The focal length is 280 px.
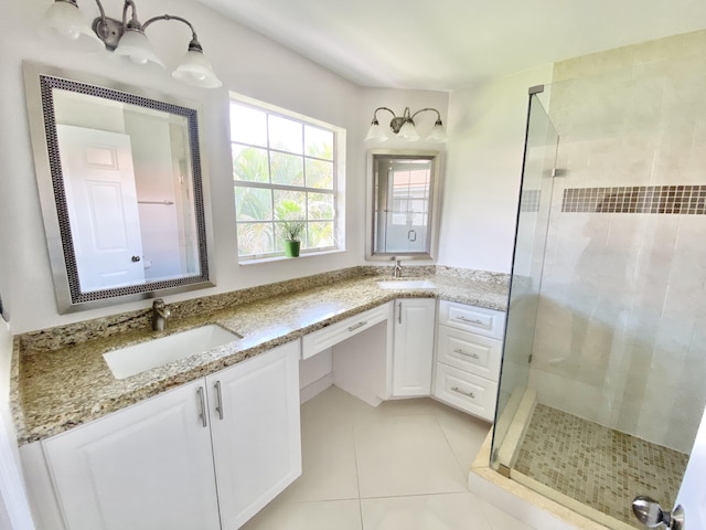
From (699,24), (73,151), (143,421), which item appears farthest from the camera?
(699,24)

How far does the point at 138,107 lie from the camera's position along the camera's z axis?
1.25 meters

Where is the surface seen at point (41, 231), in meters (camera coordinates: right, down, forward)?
(-1.17, -0.13, 1.07)

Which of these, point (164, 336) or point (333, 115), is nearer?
point (164, 336)

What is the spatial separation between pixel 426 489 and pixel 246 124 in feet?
7.53

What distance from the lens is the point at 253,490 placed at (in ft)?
4.00

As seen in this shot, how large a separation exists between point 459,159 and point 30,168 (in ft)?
8.06

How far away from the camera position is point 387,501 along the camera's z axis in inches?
56.3

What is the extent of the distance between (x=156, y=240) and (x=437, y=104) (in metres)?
2.23

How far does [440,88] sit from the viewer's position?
2.26 metres

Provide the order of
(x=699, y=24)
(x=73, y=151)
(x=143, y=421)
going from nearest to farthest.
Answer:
(x=143, y=421) → (x=73, y=151) → (x=699, y=24)

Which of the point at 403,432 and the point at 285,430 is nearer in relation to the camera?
the point at 285,430

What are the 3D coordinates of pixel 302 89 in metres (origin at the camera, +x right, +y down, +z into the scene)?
(-0.33, -1.16, 1.89)

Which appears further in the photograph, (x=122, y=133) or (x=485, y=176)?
(x=485, y=176)

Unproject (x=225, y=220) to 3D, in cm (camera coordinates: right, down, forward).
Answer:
(-72, -25, 160)

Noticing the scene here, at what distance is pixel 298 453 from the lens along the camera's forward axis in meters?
1.41

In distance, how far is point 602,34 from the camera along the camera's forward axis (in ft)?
5.03

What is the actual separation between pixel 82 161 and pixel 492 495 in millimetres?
2379

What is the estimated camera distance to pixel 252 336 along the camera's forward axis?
124cm

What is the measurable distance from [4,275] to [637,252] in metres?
3.02

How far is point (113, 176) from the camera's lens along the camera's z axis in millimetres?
1199

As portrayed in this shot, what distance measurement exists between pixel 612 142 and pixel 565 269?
2.66 ft

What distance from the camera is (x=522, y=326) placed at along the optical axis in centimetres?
183
